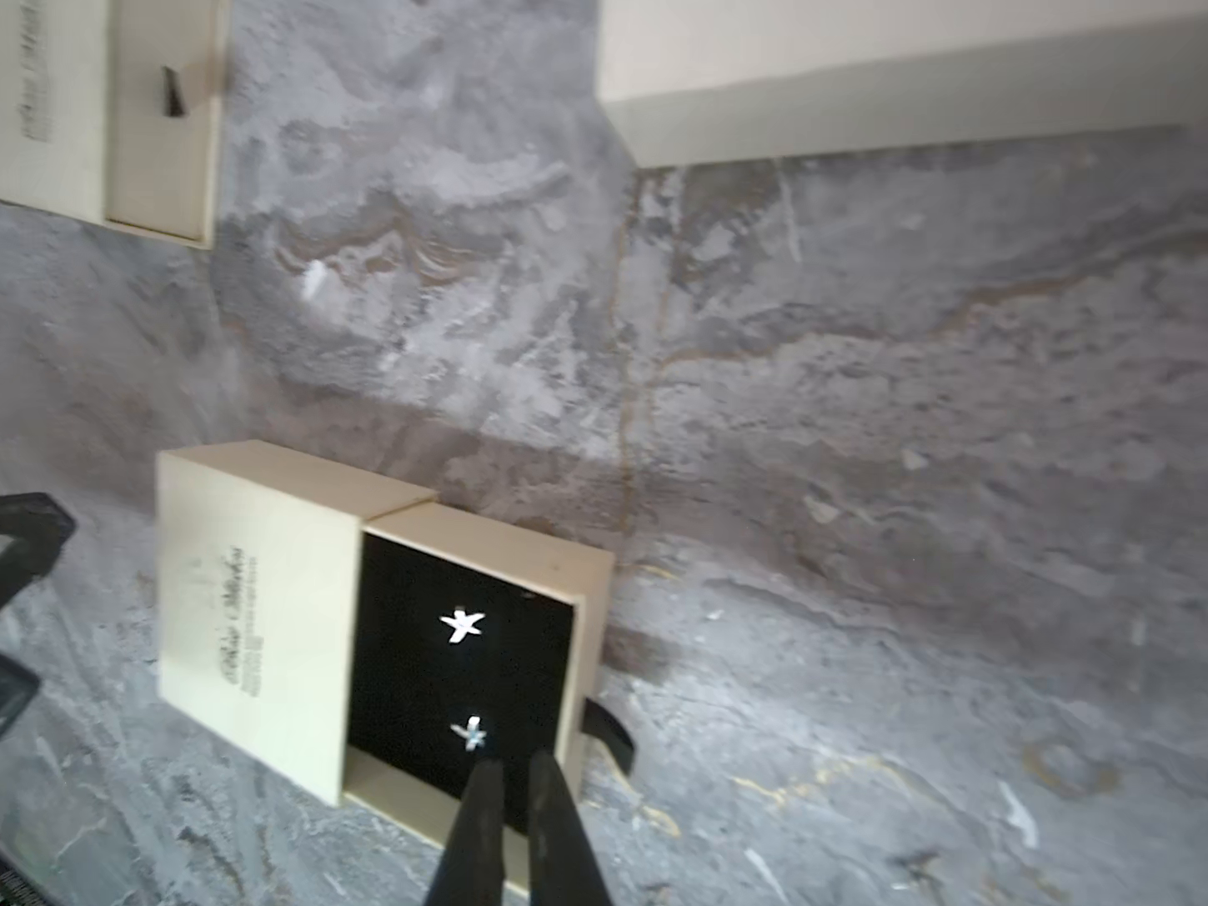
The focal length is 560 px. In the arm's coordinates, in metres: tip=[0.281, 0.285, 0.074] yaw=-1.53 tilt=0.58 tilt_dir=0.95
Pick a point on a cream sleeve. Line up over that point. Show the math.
Cream sleeve: pixel (255, 588)
Spot straight below the gripper: (630, 654)
Error right in the picture: about -0.099 m
Error up in the picture: about 0.012 m
Picture right, in the arm's axes = (cos(yaw), sin(yaw)) = (cos(-1.53), sin(-1.53)) = (0.041, -0.999)
Picture up, in the arm's axes = (-sin(yaw), cos(yaw)) = (0.999, 0.041)
Move = error right * picture right + error up * picture up = -0.099 * (0.041, -0.999) + 0.012 * (0.999, 0.041) = (0.008, 0.099) m
New position = tip + move = (0.281, 0.285) + (0.008, 0.099) = (0.289, 0.384) m
Length of the move = sqrt(0.008^2 + 0.099^2) = 0.099 m
Lined up to begin with (within 0.02 m)? 0.099 >= 0.02, so no
